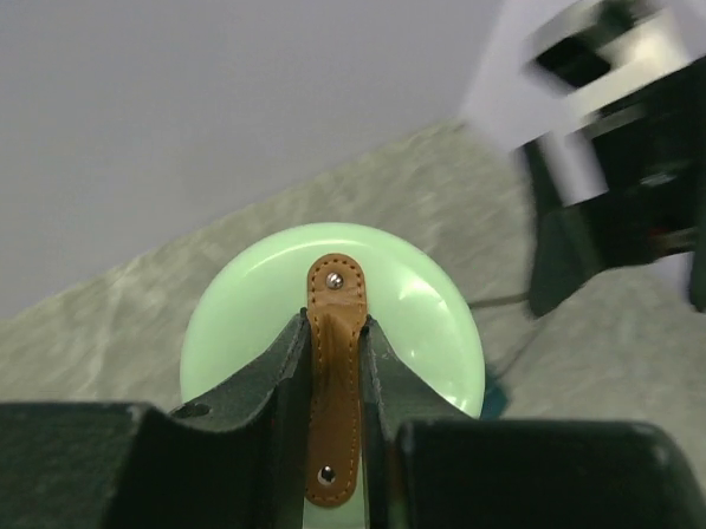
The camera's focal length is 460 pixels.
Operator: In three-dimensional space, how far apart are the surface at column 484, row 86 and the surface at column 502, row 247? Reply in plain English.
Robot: I'd say 36.0cm.
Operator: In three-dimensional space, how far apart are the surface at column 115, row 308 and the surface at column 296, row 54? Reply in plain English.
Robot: I'd say 38.7cm.
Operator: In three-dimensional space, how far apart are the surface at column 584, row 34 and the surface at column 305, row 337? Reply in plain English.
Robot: I'd say 24.0cm.
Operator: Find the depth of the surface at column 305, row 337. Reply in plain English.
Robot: 12.4cm.
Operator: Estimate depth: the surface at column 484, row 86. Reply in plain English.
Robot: It's 91.2cm away.
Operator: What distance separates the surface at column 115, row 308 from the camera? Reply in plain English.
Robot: About 56.9cm from the camera.
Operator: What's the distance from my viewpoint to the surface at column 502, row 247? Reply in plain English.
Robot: I'd say 75.5cm.
